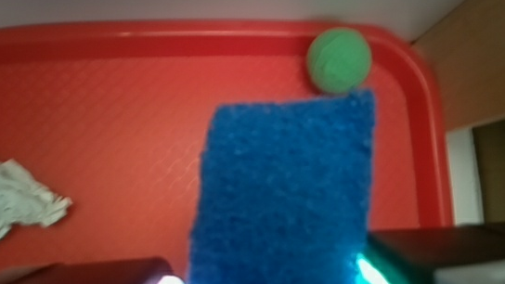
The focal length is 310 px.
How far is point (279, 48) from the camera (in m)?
0.210
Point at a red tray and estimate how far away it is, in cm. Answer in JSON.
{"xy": [102, 106], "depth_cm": 19.4}
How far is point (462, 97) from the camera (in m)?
0.189
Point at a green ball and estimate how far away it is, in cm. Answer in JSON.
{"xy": [339, 55], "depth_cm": 18.3}
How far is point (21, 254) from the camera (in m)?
0.177
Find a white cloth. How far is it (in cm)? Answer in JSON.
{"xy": [13, 199], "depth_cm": 17.1}
